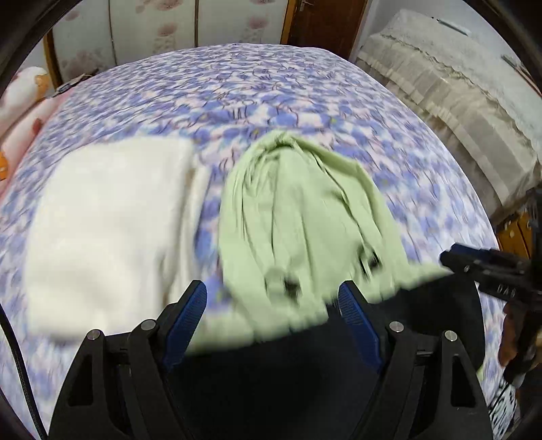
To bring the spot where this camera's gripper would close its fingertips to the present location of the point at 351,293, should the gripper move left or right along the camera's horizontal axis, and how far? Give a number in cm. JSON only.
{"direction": "right", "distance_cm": 4.3}

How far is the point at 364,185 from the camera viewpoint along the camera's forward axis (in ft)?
0.922

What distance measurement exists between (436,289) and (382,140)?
345mm

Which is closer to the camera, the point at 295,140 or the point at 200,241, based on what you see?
the point at 200,241

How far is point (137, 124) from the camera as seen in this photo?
36.0 centimetres

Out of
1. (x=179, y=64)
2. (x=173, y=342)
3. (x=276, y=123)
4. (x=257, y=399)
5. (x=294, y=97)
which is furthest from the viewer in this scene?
(x=179, y=64)

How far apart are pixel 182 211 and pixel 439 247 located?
41.7 centimetres

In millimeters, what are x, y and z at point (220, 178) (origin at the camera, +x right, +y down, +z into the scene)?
(-73, -77, 299)

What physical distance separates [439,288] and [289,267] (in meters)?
0.256

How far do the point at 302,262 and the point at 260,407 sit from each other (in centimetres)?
16.8

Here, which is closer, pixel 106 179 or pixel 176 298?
pixel 176 298

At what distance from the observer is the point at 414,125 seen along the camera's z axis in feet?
1.605

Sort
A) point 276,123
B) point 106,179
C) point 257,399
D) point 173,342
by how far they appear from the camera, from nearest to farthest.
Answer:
point 173,342, point 257,399, point 106,179, point 276,123

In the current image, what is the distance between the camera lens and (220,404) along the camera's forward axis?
15.1 cm

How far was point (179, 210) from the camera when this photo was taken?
20.5cm

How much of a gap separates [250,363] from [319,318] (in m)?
0.089

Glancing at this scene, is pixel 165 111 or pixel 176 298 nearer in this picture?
pixel 176 298

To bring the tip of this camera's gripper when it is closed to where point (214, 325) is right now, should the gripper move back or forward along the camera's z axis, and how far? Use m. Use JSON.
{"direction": "forward", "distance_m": 0.061}

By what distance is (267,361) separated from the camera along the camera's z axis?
181mm

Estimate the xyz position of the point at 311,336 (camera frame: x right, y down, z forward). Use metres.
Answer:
(0.044, 0.113, 0.197)

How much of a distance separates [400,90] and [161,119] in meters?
1.347

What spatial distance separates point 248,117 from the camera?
380 millimetres

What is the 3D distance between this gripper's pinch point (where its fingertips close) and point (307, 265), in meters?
0.110

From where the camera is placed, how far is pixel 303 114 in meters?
0.408

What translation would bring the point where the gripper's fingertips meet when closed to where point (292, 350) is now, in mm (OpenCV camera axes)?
(23, 89, 58)

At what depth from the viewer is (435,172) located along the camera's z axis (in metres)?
0.388

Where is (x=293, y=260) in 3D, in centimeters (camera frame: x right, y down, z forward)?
(2.5, 3.3, 22.5)
